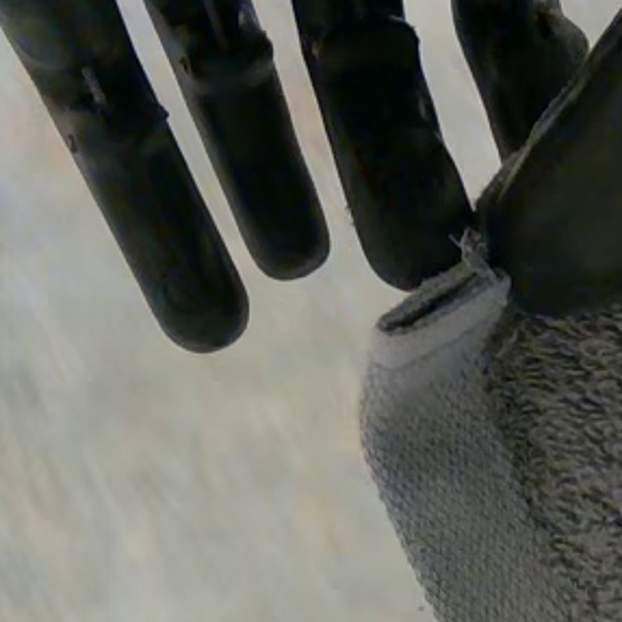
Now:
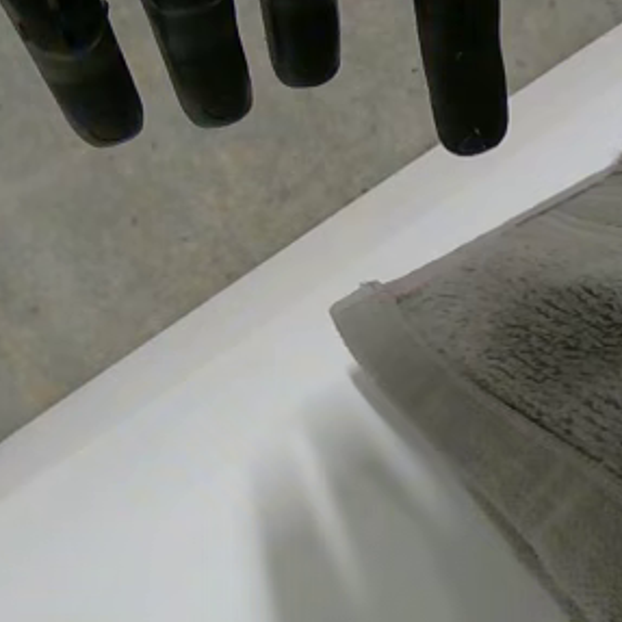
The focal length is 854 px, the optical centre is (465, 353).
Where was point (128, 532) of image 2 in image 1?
out of view
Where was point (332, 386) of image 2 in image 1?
out of view
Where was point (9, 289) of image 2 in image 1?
out of view
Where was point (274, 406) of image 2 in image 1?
out of view
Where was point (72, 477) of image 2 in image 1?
out of view
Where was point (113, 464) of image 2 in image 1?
out of view
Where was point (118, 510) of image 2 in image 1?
out of view
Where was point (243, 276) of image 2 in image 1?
out of view
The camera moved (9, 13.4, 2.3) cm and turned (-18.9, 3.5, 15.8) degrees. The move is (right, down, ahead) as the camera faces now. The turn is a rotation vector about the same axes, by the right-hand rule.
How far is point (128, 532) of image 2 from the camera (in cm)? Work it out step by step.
Match in image 1: out of view, so can't triangulate
Estimated depth ≈ 29.8 cm
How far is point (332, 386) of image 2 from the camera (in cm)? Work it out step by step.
Match in image 1: out of view, so can't triangulate
Estimated depth ≈ 31.1 cm
